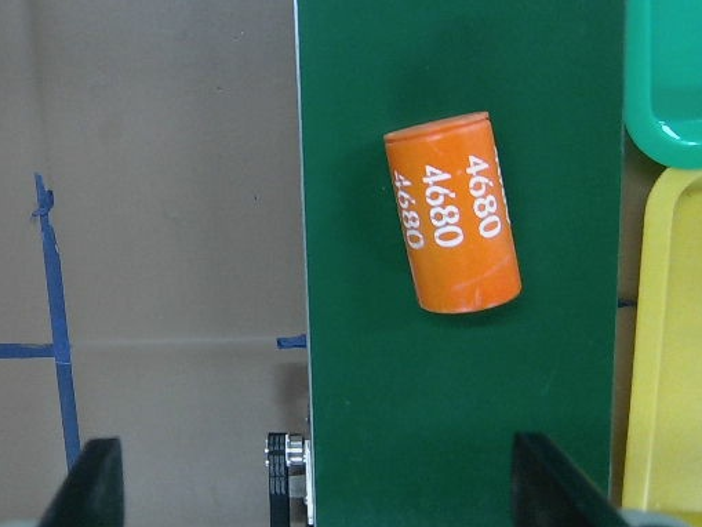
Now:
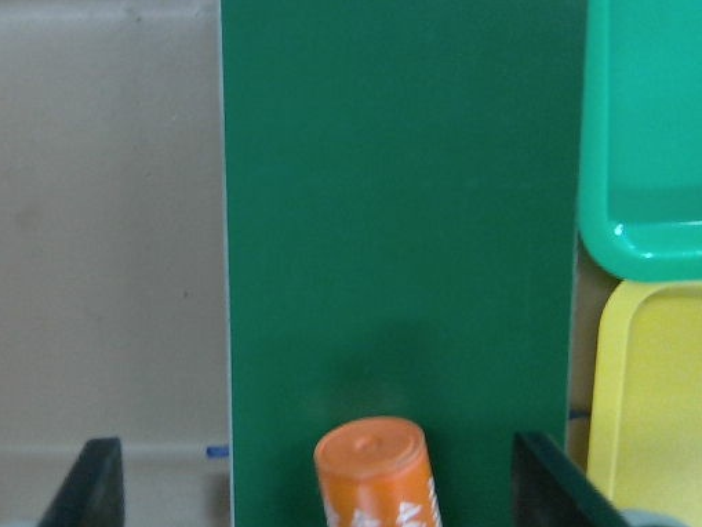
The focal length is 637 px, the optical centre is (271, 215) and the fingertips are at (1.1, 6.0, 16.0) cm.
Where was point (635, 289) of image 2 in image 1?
[678, 176]
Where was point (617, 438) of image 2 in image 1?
[662, 323]
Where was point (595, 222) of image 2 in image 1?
[640, 114]
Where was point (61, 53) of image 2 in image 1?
out of view
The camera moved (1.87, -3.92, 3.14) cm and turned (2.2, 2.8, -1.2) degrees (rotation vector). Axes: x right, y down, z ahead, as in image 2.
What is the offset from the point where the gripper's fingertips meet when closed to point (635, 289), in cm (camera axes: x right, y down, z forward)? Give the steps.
In image 1: (678, 176)
Lens distortion: small
With the camera's turn undone = (678, 176) rotated by (-2.2, -2.8, 1.2) degrees = (635, 209)
Disparity in y = 209 - 289 = -80 px
Pixels from centre = 209 - 215 = -6 px
Depth = (focal length · move down - pixels from centre · move ahead) / disparity = (637 · (-3.92) - (-6) · 3.14) / (-80) = (-2497.04 - (-18.84)) / (-80) = -2478.2 / (-80) = 31.0 cm
Right of the camera = (x - centre x) · depth / focal length = (635 - 271) · 31.0 / 637 = 17.7 cm
Down from the camera = (y - centre y) · depth / focal length = (289 - 215) · 31.0 / 637 = 3.6 cm
Offset = (right, down, depth) - fingertips = (17.7, 3.6, 31.0) - (1.1, 6.0, 16.0) = (16.6, -2.4, 15.0) cm
Between the fingers? no
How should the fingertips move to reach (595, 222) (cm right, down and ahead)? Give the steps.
In image 1: (640, 114)
Lens distortion: small
With the camera's turn undone = (640, 114) rotated by (-2.2, -2.8, 1.2) degrees = (600, 148)
Disparity in y = 148 - 222 = -74 px
Pixels from centre = 148 - 215 = -67 px
Depth = (focal length · move down - pixels from centre · move ahead) / disparity = (637 · (-3.92) - (-67) · 3.14) / (-74) = (-2497.04 - (-210.38)) / (-74) = -2286.66 / (-74) = 30.9 cm
Right of the camera = (x - centre x) · depth / focal length = (595 - 271) · 30.9 / 637 = 15.7 cm
Down from the camera = (y - centre y) · depth / focal length = (222 - 215) · 30.9 / 637 = 0.3 cm
Offset = (right, down, depth) - fingertips = (15.7, 0.3, 30.9) - (1.1, 6.0, 16.0) = (14.6, -5.7, 14.9) cm
Between the fingers? no
